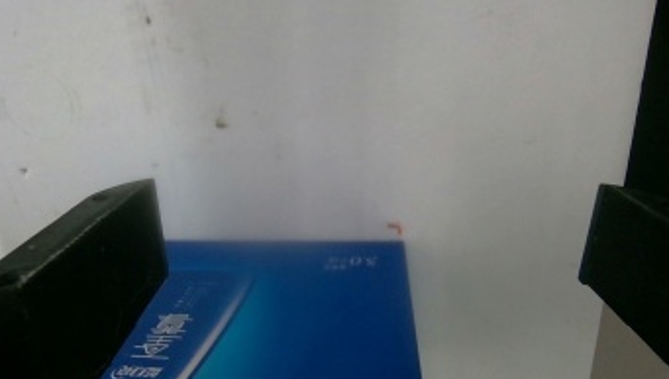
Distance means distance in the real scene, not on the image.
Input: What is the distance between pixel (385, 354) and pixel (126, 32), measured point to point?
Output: 240 mm.
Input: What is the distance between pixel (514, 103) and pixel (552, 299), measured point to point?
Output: 147 mm.
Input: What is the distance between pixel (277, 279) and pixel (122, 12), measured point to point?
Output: 189 mm.
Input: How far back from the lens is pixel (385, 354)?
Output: 193 mm.
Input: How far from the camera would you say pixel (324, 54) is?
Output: 257 mm.
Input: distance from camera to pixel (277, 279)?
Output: 256 mm.
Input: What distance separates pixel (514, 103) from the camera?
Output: 258 mm.
